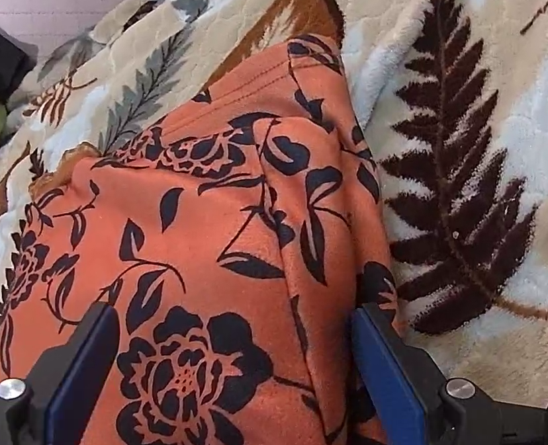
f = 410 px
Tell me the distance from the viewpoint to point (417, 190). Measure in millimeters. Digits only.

164

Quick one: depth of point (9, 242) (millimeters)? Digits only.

363

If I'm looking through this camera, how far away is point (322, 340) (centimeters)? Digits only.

11.5

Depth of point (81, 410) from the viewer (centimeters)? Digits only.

8.1

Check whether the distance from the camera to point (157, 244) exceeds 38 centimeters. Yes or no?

no

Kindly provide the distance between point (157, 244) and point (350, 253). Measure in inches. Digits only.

3.5

